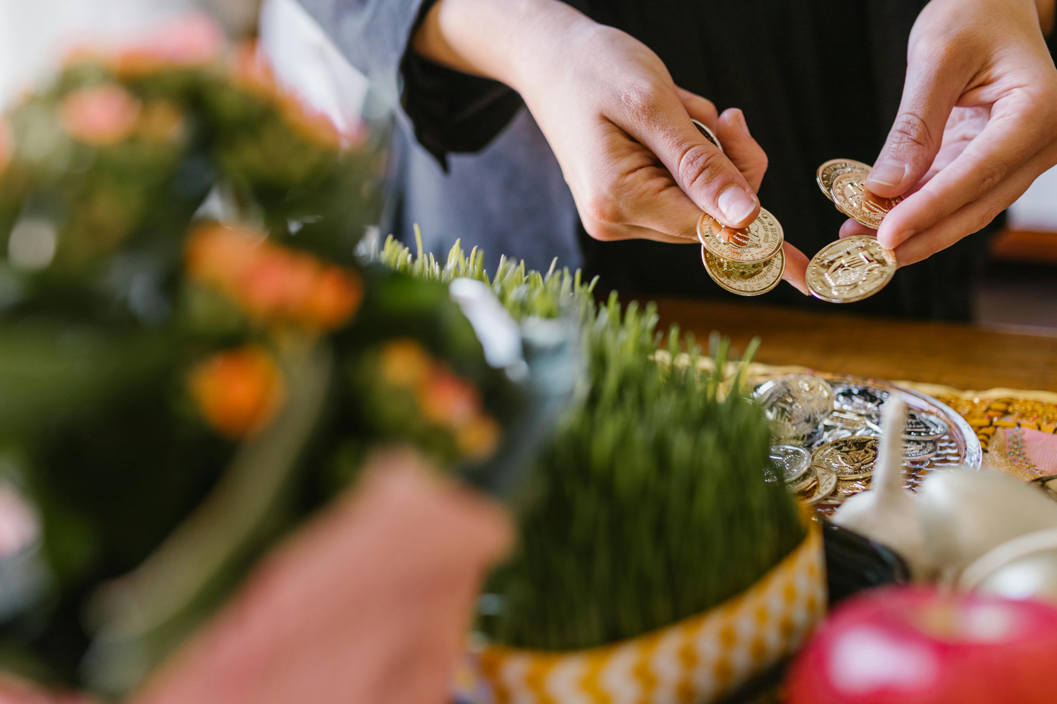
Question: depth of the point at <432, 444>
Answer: 24 cm

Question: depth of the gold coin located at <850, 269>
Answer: 50 cm

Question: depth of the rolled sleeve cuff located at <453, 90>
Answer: 60 cm

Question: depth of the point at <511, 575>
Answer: 28 cm

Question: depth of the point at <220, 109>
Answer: 24 cm

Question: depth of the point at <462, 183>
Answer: 69 cm

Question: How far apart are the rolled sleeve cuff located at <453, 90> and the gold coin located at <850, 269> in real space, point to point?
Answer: 23 cm

